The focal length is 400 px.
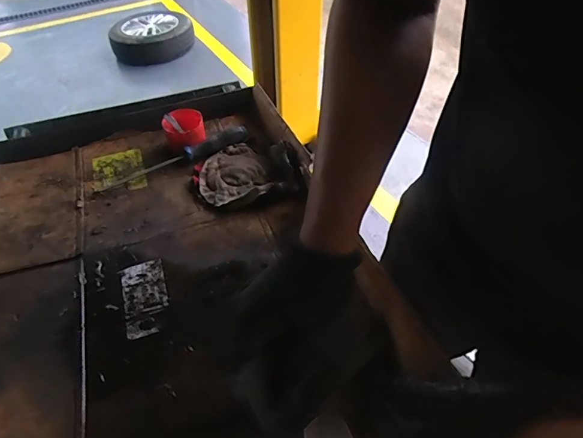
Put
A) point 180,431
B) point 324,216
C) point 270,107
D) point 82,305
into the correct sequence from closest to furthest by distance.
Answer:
point 324,216, point 180,431, point 82,305, point 270,107

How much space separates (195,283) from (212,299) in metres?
0.036

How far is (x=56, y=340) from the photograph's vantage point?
1.397ft

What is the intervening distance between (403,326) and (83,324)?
343 mm

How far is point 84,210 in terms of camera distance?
22.09 inches

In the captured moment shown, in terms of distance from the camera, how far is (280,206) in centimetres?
54.8

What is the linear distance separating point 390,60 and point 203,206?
32.1 centimetres

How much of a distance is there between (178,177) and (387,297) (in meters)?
0.371

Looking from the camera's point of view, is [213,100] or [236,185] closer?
[236,185]

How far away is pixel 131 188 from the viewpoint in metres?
0.601

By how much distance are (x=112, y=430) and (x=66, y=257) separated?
23.6 centimetres

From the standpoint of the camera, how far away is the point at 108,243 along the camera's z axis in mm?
518

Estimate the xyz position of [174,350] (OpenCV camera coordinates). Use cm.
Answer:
(-12.5, 13.7, 41.9)

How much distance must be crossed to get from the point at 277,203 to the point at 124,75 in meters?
2.428

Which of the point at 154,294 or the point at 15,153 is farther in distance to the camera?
the point at 15,153

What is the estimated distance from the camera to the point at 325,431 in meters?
0.349

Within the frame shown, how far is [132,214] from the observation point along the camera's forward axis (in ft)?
1.850

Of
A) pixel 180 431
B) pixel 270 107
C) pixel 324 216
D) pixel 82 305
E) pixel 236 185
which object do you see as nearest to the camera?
pixel 324 216

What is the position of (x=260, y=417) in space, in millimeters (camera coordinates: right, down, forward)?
(-24, 145, 299)

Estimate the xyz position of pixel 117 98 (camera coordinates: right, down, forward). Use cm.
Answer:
(-115.0, -79.9, 253.6)

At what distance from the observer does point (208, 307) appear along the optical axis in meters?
0.451

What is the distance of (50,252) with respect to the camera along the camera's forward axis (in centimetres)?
50.1

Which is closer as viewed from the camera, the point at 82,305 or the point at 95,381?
the point at 95,381
